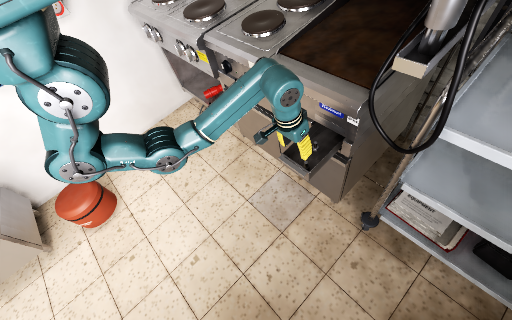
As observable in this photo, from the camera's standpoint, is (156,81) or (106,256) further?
(156,81)

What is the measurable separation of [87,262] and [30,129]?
0.92m

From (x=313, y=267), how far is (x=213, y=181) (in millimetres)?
831

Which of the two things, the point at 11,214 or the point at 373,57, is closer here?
the point at 373,57

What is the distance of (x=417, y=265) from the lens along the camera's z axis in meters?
1.14

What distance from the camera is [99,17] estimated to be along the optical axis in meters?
1.44

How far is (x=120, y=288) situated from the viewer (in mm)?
1329

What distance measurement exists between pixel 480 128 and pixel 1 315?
2391 millimetres

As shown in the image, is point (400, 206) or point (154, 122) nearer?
point (400, 206)

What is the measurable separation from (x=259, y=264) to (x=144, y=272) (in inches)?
26.63

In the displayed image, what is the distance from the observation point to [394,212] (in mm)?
1049

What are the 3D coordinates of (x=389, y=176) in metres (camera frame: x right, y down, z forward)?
(0.809, 0.100, 1.417)

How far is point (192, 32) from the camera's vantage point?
111.6 cm

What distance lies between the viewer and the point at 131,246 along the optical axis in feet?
4.80

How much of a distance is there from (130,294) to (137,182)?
0.75 meters

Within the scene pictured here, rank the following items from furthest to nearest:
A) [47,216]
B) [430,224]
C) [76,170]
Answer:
[47,216] → [430,224] → [76,170]

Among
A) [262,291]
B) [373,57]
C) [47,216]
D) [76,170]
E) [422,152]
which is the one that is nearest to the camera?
[76,170]

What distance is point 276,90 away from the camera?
17.26 inches

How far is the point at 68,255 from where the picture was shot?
1.51 m

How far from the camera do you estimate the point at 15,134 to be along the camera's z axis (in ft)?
4.79

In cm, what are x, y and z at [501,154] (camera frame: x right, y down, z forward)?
(54.2, -1.2, 51.6)

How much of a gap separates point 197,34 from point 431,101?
1.26 metres

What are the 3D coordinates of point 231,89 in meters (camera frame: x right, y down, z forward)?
(-0.052, -0.151, 0.501)
